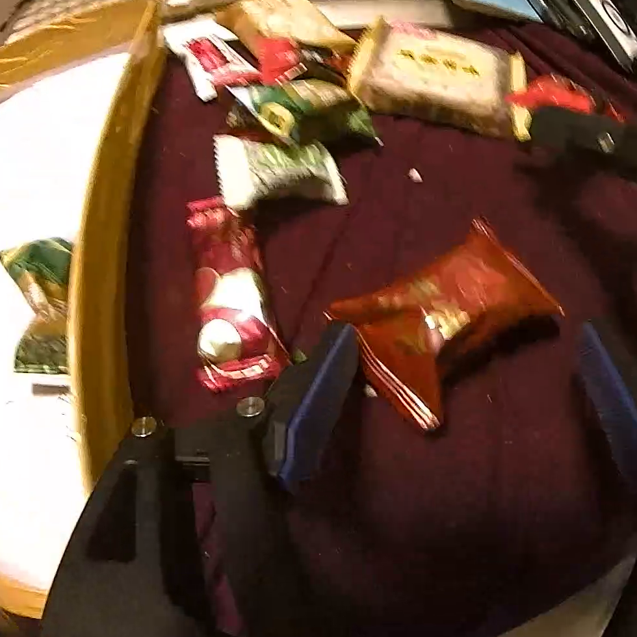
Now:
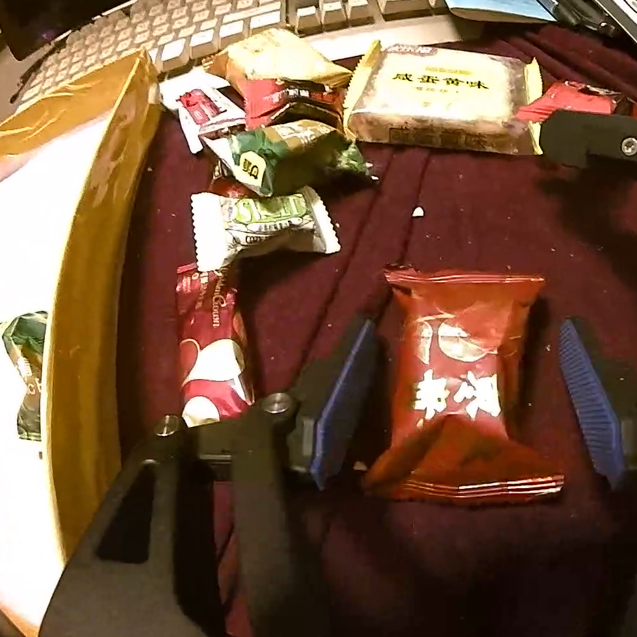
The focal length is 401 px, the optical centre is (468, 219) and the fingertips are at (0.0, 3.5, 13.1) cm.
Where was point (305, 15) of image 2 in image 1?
out of view
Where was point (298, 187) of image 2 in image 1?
[311, 141]
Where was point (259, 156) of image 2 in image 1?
[285, 108]
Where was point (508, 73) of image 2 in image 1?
[497, 62]
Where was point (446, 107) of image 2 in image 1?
[443, 87]
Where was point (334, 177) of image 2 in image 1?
[344, 136]
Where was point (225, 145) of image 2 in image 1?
[245, 95]
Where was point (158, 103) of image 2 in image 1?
[164, 46]
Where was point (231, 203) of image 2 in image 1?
[255, 147]
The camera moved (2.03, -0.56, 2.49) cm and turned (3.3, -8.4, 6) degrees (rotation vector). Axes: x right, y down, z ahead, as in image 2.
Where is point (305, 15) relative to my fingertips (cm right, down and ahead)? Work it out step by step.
In image 1: out of view, so can't triangulate
Depth by eye ~ 23.0 cm
Right of the camera ~ -11.1 cm
Down from the camera ~ -13.8 cm
Offset = (right, down, depth) - fingertips = (-11.1, -13.8, 23.0) - (0.0, 3.5, 13.1) = (-11.1, -17.3, 9.9) cm
Between the fingers? no
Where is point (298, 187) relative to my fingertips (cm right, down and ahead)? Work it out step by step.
In image 1: (311, 141)
Lens distortion: small
With the camera's turn undone = (311, 141) rotated by (-3.3, 8.4, -6) degrees = (371, 181)
Disparity in x = 371 - 298 = 73 px
Pixels from centre = 371 - 468 = -97 px
Depth = (focal length * move right - pixels from centre * move ahead) / disparity = (401 * 2.03 - (-97) * 2.49) / 73 = (814.03 - (-241.53)) / 73 = 1055.56 / 73 = 14.5 cm
Right of the camera ~ -6.6 cm
Down from the camera ~ -1.2 cm
Offset = (right, down, depth) - fingertips = (-6.6, -1.2, 14.5) - (0.0, 3.5, 13.1) = (-6.6, -4.7, 1.4) cm
Between the fingers? no
